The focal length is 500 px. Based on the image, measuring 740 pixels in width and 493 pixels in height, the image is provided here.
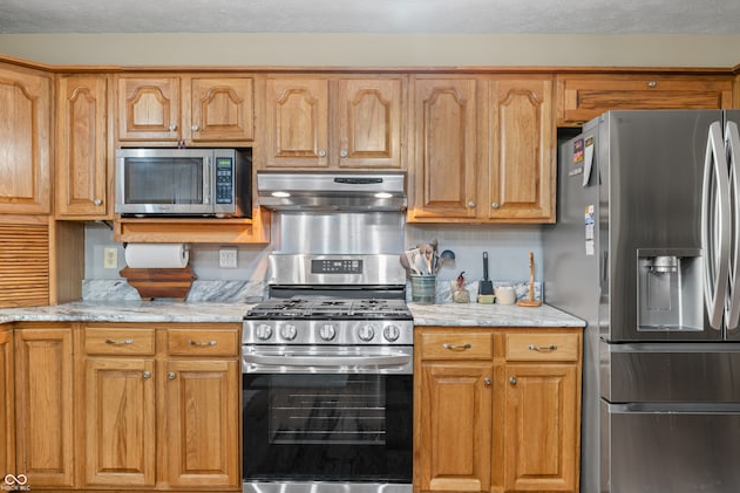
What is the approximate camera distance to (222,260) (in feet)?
9.75

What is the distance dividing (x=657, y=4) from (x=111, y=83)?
285 cm

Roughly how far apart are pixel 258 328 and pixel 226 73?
1.35 m

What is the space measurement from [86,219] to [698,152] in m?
2.91

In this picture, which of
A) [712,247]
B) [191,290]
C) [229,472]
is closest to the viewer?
[712,247]

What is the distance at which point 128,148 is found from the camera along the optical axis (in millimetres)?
2651

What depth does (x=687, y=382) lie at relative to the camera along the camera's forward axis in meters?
2.03

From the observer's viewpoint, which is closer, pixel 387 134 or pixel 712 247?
pixel 712 247

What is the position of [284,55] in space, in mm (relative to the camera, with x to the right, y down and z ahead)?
(-507, -1131, 2956)

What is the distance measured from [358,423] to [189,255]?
4.61 ft

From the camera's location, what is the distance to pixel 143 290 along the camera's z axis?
2832 mm

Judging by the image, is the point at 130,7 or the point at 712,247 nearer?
the point at 712,247

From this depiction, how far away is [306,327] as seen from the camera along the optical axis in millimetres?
2312

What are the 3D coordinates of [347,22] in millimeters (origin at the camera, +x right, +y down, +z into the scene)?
(-125, -1256, 2803)

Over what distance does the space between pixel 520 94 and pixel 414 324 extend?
4.38 ft

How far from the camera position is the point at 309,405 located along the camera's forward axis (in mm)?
2316

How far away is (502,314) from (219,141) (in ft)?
5.61

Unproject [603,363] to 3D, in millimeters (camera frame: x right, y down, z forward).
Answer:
(983, 494, 2107)

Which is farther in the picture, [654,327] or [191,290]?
[191,290]

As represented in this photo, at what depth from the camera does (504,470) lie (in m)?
2.32

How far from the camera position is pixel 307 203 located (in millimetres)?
2773

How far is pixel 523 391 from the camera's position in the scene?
232 cm

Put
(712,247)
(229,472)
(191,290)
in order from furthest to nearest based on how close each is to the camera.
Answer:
(191,290), (229,472), (712,247)
